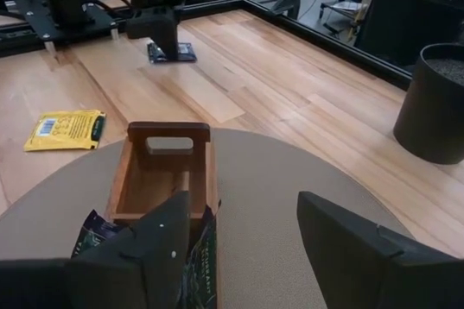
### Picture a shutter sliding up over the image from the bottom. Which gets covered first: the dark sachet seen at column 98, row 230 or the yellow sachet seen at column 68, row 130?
the dark sachet

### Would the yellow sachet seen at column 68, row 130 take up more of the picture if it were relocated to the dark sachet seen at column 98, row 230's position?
yes

